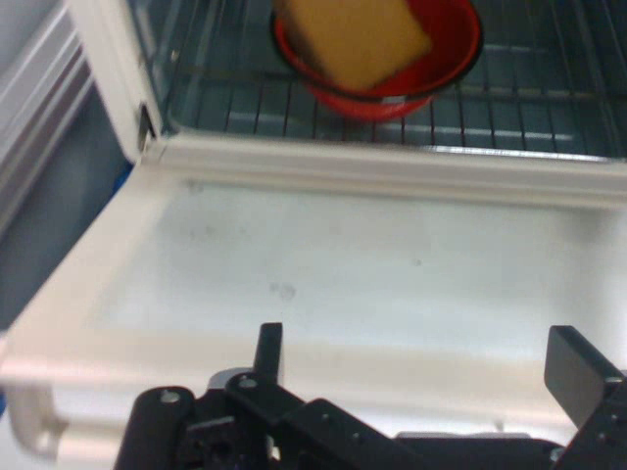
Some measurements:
> distance camera the door at (353, 263)
A. 47 centimeters
B. 70 centimeters
A. 47 centimeters
> Find the distance between the block at (359, 34) and the spot at pixel (449, 246).
A. 35 centimeters
B. 18 centimeters
B. 18 centimeters
> What's the distance to the block at (359, 34) from the camera position?
A. 76 centimeters
B. 44 centimeters
B. 44 centimeters
> Along the viewing direction, how far away is the spot at pixel (456, 259)?
A. 47 centimeters
B. 32 centimeters
C. 70 centimeters
A. 47 centimeters
